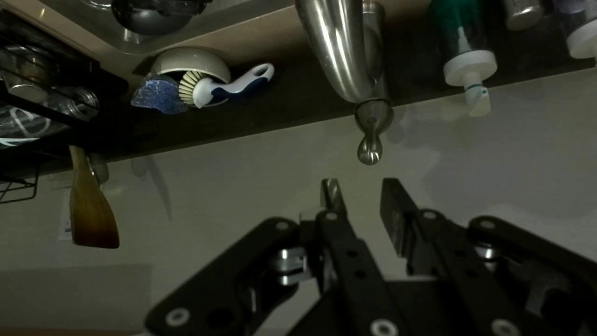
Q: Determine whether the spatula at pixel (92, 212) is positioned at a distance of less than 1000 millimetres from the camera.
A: Yes.
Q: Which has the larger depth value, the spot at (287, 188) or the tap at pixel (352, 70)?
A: spot at (287, 188)
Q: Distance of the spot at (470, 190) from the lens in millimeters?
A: 473
